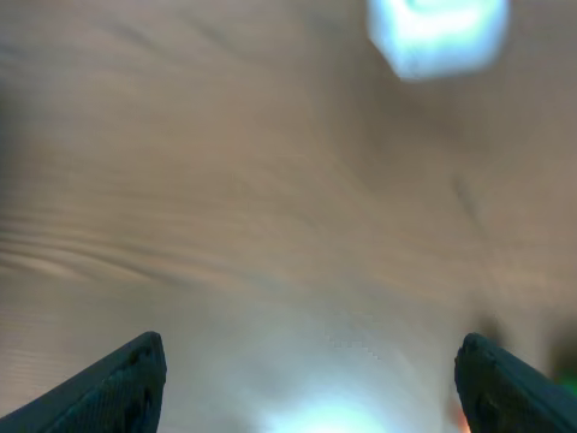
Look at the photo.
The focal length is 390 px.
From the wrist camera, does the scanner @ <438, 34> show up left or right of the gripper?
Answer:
The side of the gripper that the scanner @ <438, 34> is on is the right.
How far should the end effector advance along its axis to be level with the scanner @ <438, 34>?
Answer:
In the pointing direction, the distance still to close between the jaws and the scanner @ <438, 34> is 29.4 centimeters.
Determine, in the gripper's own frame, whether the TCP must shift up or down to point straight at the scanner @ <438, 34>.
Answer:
In the gripper frame, pointing straight at the scanner @ <438, 34> requires the gripper to move up.
